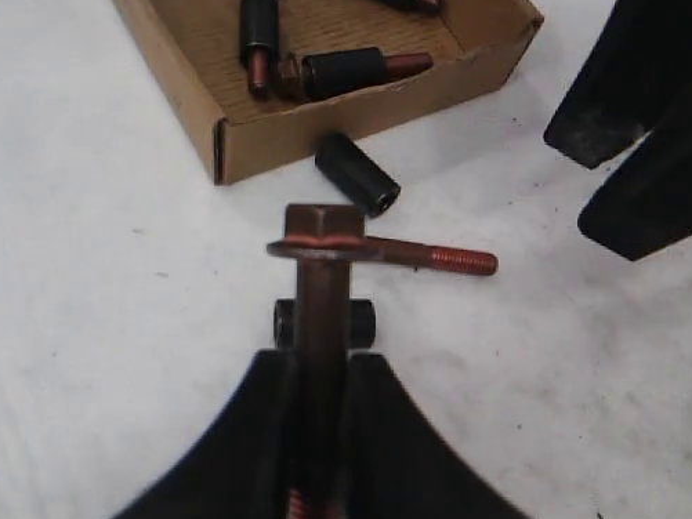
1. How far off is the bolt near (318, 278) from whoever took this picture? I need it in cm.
12.2 cm
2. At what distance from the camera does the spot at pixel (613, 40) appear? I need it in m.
0.200 m
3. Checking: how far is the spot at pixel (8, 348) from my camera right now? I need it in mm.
227 mm
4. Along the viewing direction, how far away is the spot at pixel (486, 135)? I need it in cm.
31.0 cm
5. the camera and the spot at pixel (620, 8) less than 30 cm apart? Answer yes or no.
yes
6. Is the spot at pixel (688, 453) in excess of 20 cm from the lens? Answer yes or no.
yes
